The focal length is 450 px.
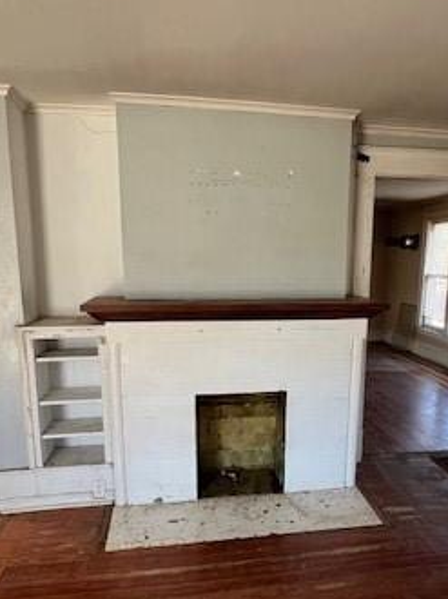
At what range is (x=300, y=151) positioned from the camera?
9.33 feet

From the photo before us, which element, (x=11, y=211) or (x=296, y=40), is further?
(x=11, y=211)

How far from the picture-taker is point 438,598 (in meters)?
1.86

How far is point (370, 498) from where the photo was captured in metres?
2.72

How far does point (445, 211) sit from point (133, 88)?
16.6 feet

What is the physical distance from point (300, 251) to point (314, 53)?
111cm

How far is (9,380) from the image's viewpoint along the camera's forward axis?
8.72 ft

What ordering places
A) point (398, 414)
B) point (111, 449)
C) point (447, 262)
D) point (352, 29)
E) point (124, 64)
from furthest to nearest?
point (447, 262), point (398, 414), point (111, 449), point (124, 64), point (352, 29)

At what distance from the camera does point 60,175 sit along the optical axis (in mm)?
2949

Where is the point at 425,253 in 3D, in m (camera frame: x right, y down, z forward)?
(3.04, -0.64, 6.67)

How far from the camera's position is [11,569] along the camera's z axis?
2.16 m

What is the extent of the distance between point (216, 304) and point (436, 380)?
13.1 ft

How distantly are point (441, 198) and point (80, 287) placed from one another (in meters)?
5.26

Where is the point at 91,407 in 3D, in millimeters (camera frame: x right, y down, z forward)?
(-894, 759, 3033)

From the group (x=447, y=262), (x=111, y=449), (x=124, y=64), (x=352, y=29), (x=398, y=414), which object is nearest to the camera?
(x=352, y=29)

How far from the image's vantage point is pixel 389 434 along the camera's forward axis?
3.72 m

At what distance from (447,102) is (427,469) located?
2422 mm

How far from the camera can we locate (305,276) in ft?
9.51

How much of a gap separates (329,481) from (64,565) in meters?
1.65

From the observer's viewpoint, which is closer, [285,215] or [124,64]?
[124,64]

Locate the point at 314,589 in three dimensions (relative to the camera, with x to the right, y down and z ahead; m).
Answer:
(0.43, 1.38, 1.95)

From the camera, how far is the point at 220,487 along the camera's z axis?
2.88 metres

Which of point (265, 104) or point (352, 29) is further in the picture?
point (265, 104)
